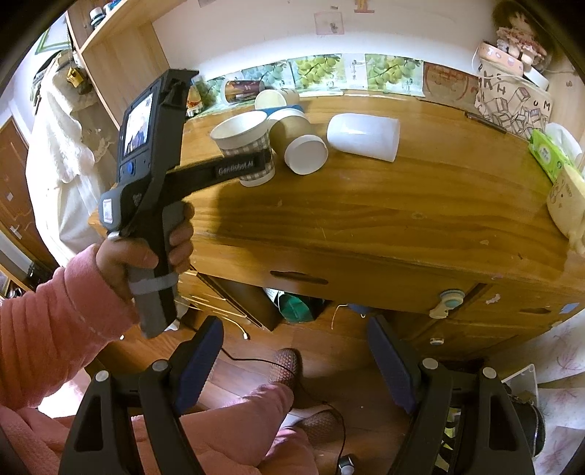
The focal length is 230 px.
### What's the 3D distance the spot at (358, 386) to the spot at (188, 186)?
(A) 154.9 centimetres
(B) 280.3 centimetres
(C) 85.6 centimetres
C

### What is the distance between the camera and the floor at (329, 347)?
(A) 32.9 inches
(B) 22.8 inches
A

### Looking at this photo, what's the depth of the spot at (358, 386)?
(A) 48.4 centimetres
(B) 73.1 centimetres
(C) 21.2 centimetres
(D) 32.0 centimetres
B

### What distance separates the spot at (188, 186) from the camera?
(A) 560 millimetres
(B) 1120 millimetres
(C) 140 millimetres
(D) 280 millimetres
C

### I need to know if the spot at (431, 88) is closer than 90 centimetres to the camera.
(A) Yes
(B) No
A

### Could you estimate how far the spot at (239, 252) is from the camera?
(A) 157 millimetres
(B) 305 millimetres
B

